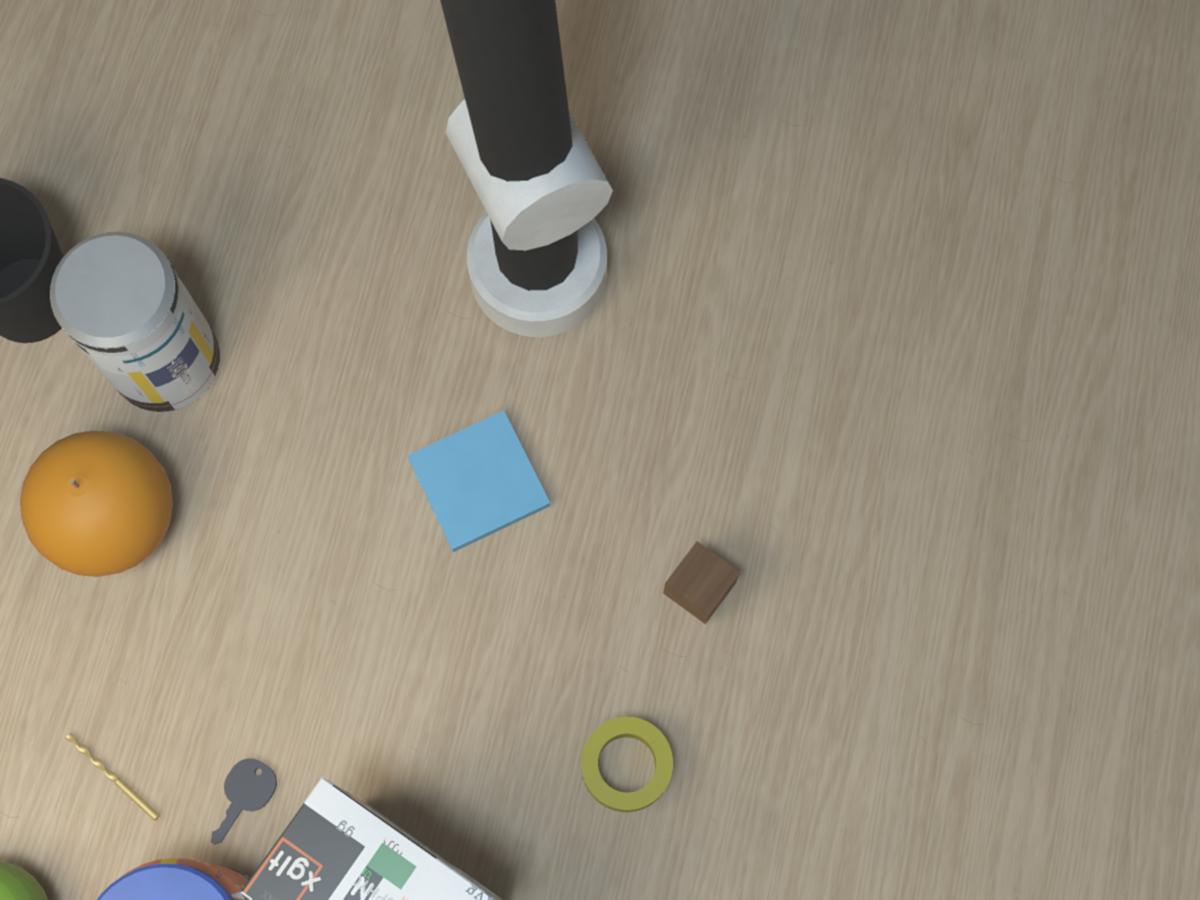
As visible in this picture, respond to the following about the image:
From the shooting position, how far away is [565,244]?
94.5 centimetres

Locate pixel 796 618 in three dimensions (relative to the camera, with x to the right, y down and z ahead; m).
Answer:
(0.113, 0.097, 0.973)

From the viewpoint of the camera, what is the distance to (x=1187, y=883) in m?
0.932

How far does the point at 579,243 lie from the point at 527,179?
0.518 ft

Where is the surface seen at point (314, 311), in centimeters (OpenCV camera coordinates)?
(-17.2, -8.4, 102.4)

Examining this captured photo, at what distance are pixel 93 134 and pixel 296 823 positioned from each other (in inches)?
19.17

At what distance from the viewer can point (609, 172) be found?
1.050 m

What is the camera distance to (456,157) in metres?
1.052

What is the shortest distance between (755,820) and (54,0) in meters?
0.671

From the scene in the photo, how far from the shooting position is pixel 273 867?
2.584ft

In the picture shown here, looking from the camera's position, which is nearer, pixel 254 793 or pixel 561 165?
pixel 561 165

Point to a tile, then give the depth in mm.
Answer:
(478, 481), 986 mm

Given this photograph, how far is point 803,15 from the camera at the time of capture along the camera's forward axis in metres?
1.080

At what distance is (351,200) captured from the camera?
1.044 meters

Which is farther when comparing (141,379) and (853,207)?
(853,207)

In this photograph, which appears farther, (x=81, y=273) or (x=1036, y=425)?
(x=1036, y=425)

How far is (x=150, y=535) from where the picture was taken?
93.7 centimetres

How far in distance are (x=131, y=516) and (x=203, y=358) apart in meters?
0.107
